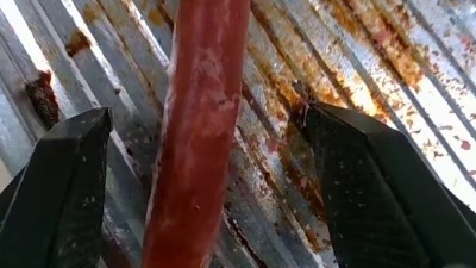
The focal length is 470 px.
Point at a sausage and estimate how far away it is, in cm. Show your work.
Position in the image: (186, 204)
Endpoints: (170, 72), (241, 82)
Size in pixels = sqrt((241 - 170)**2 + (82 - 72)**2) = 72 px
Real size ~ 1.5 cm
Depth = focal length * real size / size in pixels = 470 * 1.5 / 72 = 9.8 cm
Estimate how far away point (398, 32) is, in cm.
11.2
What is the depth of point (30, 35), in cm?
11.4
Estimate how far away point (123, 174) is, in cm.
10.9
